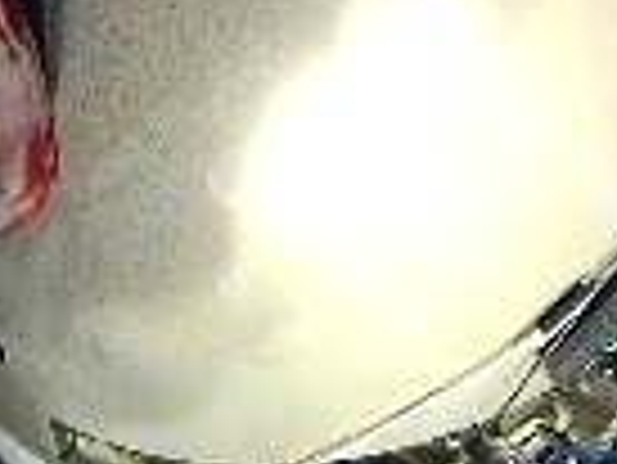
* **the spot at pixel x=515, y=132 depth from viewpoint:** 0.121m.
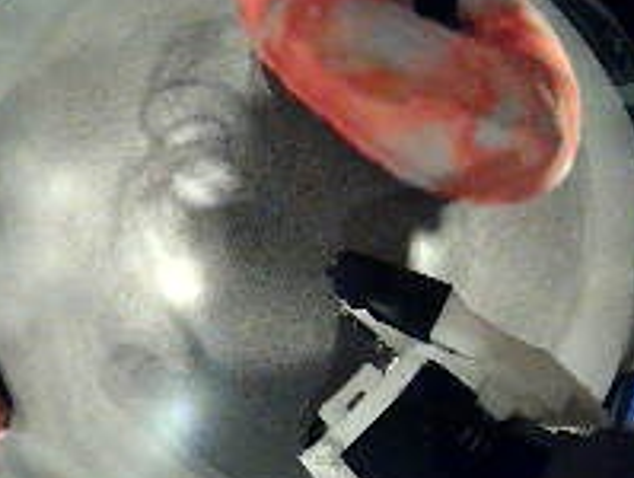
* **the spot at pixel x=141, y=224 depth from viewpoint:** 0.060m.
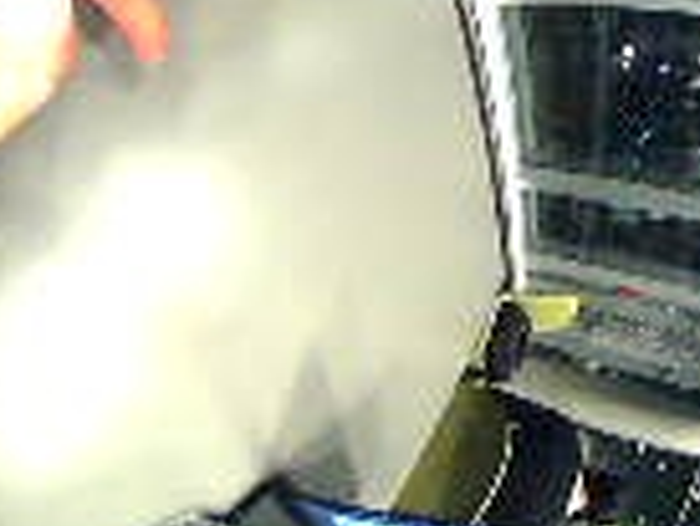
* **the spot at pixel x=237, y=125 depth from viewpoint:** 0.223m.
